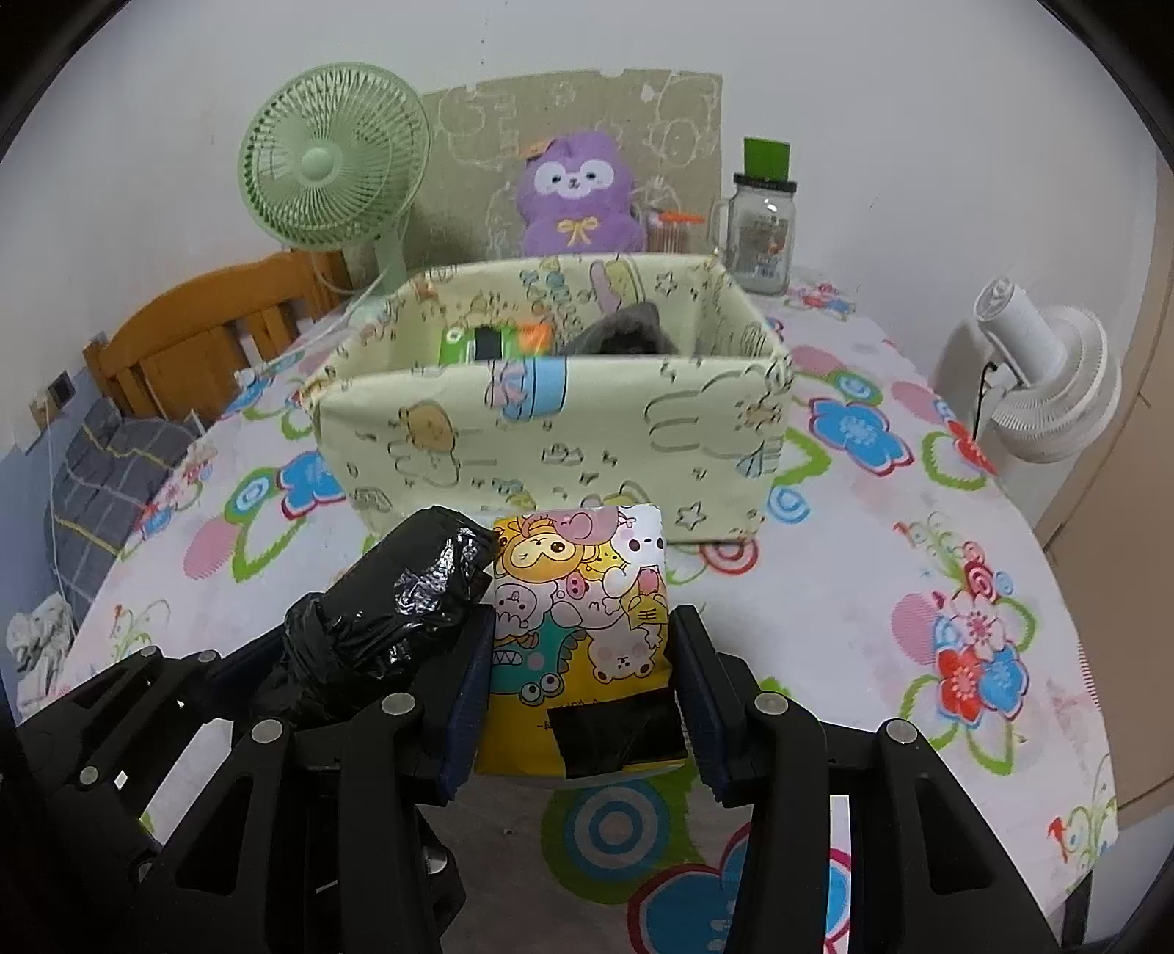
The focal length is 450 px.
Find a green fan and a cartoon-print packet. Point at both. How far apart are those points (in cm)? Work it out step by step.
Green fan: pixel (336, 153), depth ≈ 27.9 cm
Cartoon-print packet: pixel (564, 588), depth ≈ 11.5 cm
Difference in the image plane ≈ 41.4 cm
Depth difference = 27.9 - 11.5 = 16.4 cm
Straight-line distance = √(difference in the image plane² + depth difference²) = √(41.4² + 16.4²) = 44.5 cm
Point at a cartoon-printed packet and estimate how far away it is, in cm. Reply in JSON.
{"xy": [580, 697], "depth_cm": 9.9}
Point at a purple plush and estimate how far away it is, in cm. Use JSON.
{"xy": [572, 190], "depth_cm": 41.3}
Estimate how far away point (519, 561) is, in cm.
12.0
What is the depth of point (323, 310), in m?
0.575
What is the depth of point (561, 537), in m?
0.124
